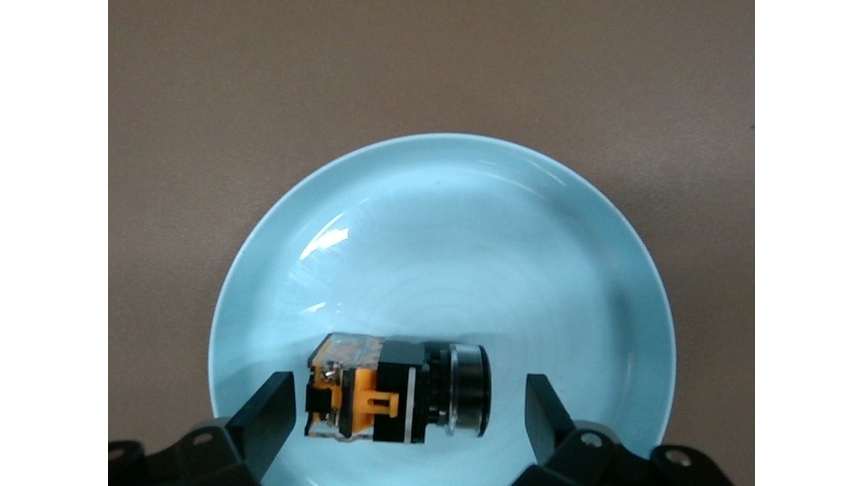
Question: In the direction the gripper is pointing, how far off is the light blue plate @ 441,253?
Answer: 0.6cm

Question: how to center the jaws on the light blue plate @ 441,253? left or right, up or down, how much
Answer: 1.3cm to the right and 5.9cm up

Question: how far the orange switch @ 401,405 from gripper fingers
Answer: 2.6cm

